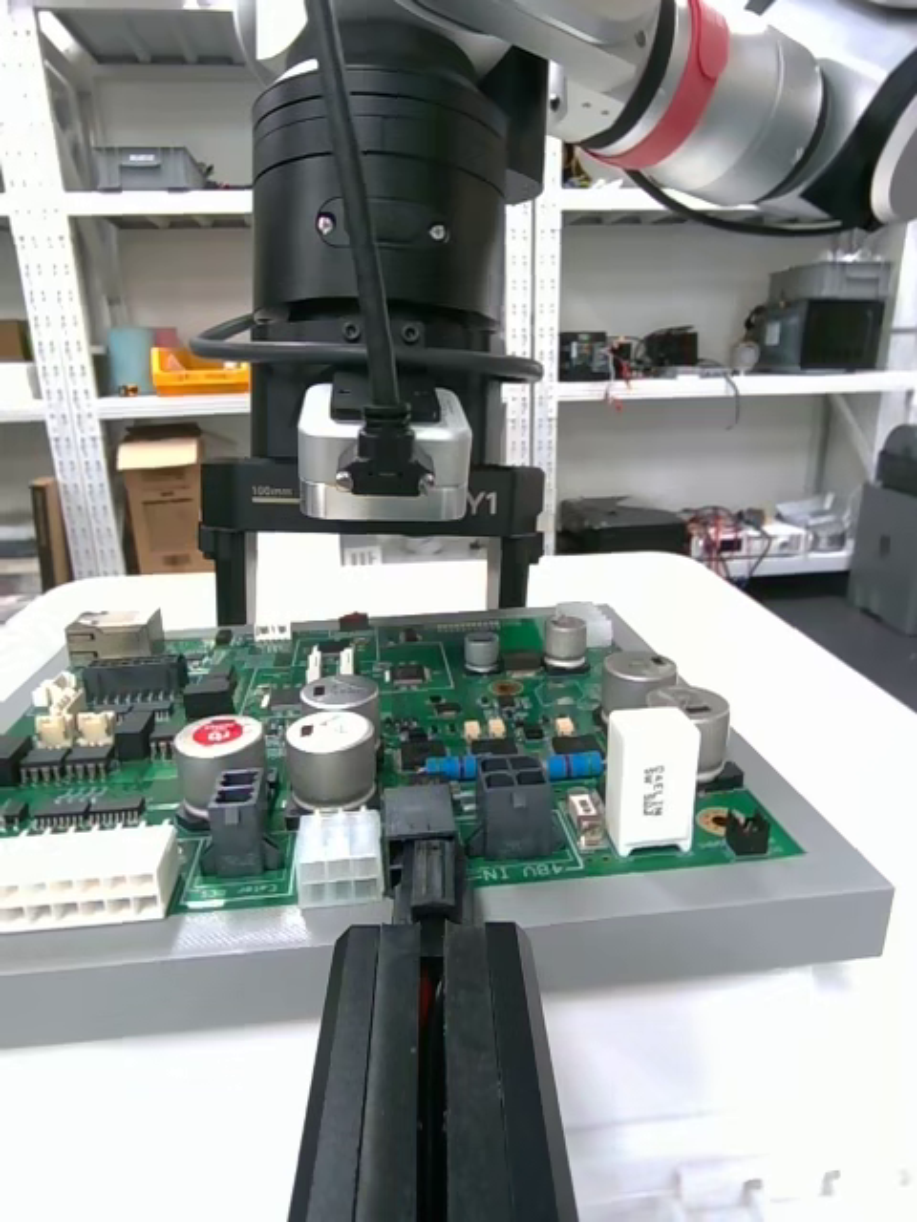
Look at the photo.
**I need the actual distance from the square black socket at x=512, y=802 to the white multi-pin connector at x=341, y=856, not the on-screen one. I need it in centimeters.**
3.4 cm

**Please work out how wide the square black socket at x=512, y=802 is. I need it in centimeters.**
1.4 cm

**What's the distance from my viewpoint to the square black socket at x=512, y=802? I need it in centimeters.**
14.4 cm

